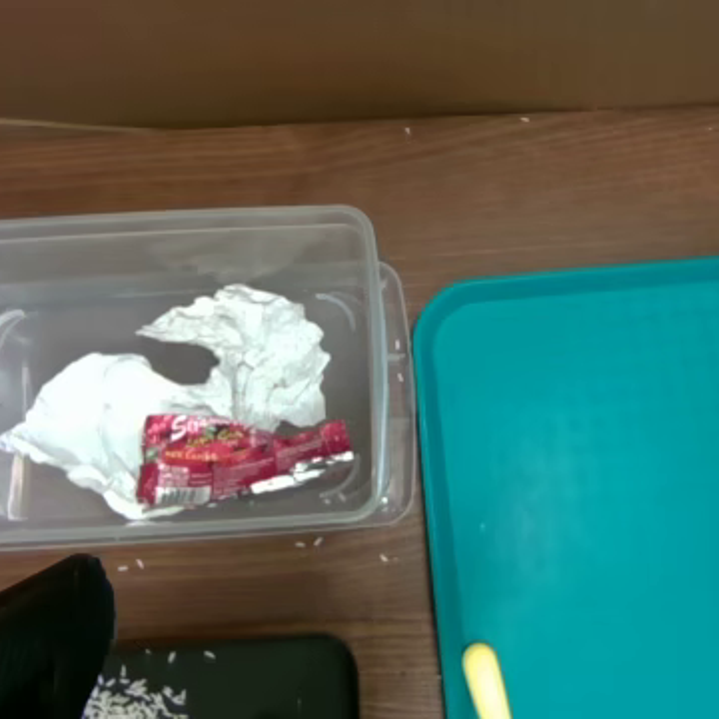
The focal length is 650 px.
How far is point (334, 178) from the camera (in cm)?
50.8
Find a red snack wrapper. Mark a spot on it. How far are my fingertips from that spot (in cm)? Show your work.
Where the fingertips would meet: at (419, 590), depth ≈ 9.5 cm
Red snack wrapper: at (214, 460), depth ≈ 41.5 cm
Ahead = object depth - fingertip depth = 41.5 - 9.5 = 32.0 cm
Right of the fingertips ≈ -13.4 cm
Down from the fingertips ≈ 3.0 cm
Total distance = √(ahead² + right² + down²) = √(32.0² + (-13.4)² + 3.0²) = 34.8 cm
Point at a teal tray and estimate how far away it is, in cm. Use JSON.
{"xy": [650, 460], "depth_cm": 45.0}
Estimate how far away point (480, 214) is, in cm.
50.1
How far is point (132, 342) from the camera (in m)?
0.465
